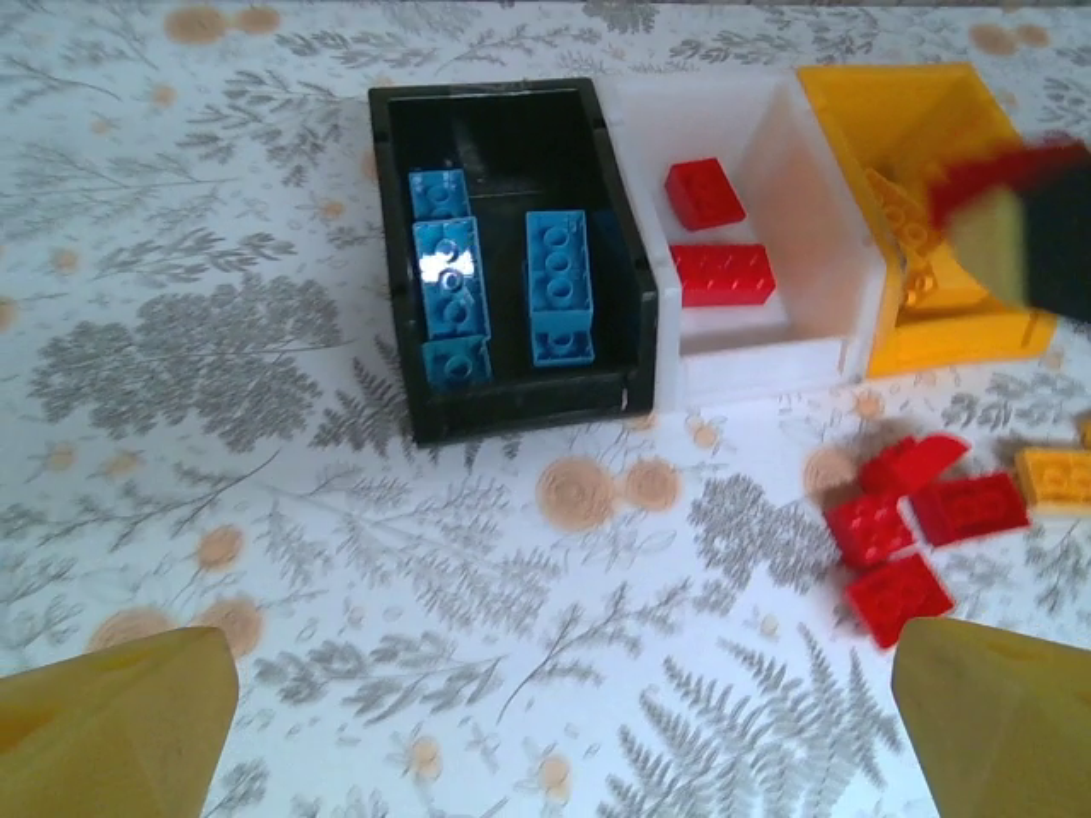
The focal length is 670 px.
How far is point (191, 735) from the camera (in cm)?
8.5
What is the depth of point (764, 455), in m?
0.367
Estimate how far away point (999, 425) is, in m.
0.393
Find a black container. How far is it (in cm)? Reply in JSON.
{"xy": [392, 256], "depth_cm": 29.8}
